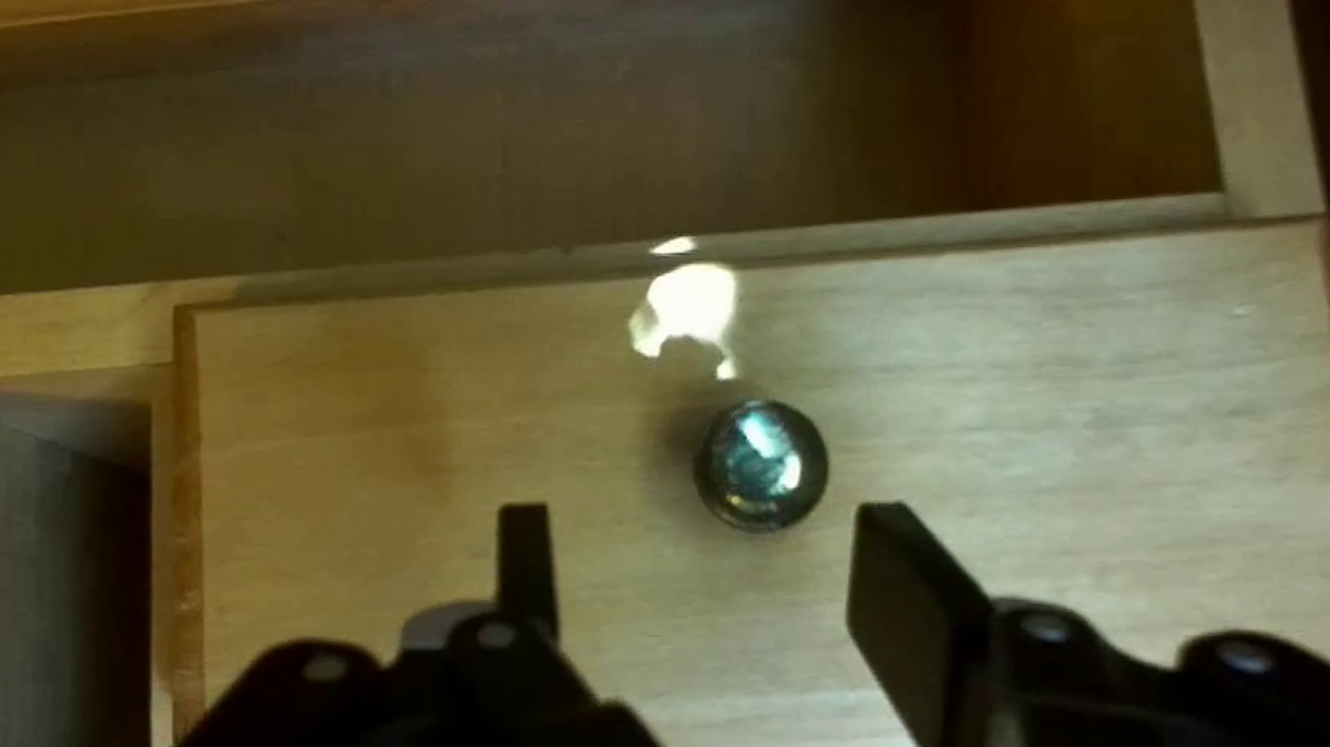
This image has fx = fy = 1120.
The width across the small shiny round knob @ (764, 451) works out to 0.9 inches.
